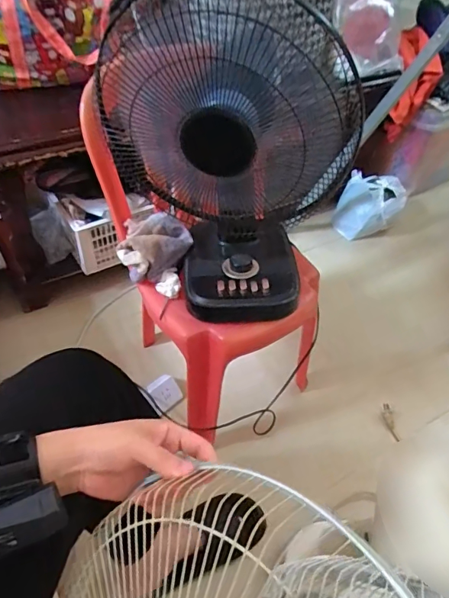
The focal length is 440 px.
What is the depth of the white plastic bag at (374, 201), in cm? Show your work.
Edges: (384, 175), (353, 240)
Real size ~ 22.8 cm
Size in pixels = sqrt((384 - 353)**2 + (240 - 175)**2) = 72 px
Depth = focal length * real size / size in pixels = 440 * 22.8 / 72 = 139.3 cm
